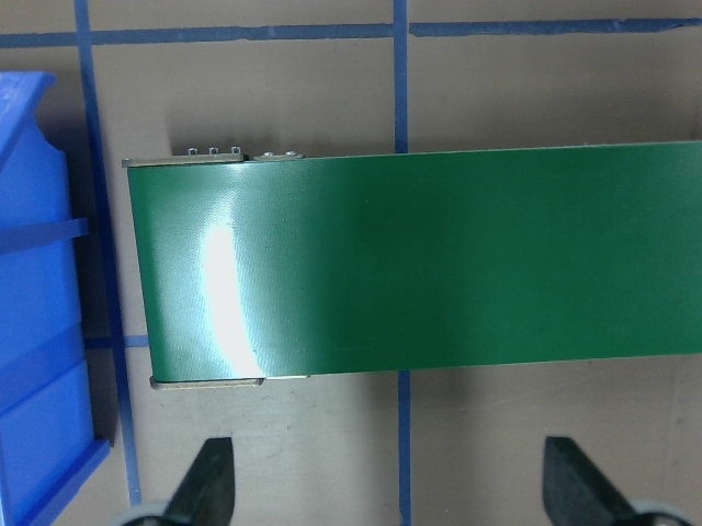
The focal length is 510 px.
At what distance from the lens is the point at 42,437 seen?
0.36 m

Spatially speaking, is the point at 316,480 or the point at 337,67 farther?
the point at 316,480

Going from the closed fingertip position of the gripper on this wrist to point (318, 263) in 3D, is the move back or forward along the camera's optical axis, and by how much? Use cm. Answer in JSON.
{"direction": "forward", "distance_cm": 18.8}

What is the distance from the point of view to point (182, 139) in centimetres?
39.8

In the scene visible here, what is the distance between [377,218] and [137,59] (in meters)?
0.22

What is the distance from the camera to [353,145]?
15.84 inches

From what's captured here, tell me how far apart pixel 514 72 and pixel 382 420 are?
306mm

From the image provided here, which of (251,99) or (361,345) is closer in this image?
(361,345)

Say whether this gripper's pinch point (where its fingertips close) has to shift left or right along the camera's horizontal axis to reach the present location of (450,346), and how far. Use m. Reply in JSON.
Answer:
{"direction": "right", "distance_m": 0.056}

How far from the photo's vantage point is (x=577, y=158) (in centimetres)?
33.9

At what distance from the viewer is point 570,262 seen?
35.3cm

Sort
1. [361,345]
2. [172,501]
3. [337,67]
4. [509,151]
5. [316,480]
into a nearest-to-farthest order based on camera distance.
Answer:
[172,501]
[509,151]
[361,345]
[337,67]
[316,480]

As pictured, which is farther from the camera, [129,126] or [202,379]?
[129,126]

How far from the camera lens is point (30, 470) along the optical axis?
1.114 ft

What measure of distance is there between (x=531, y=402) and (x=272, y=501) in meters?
0.24

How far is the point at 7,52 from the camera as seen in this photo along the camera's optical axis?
0.38m

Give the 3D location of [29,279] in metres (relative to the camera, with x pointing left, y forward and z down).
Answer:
(0.218, 0.340, 0.010)

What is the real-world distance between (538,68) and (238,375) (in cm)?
32.4

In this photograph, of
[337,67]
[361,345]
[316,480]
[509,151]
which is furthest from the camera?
[316,480]

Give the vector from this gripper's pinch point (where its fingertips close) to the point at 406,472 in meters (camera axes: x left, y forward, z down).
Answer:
(-0.034, 0.292, 0.128)

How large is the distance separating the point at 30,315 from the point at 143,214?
0.339 feet

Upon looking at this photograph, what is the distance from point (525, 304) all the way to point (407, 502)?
0.735ft

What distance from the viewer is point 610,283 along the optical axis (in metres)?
0.36

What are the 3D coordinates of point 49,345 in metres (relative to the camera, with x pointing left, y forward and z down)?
(0.220, 0.368, 0.058)

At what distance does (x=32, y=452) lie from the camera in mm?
342

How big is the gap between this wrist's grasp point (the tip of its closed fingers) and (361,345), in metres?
0.20

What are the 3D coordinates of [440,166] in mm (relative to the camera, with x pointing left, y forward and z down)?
(-57, 337, -66)
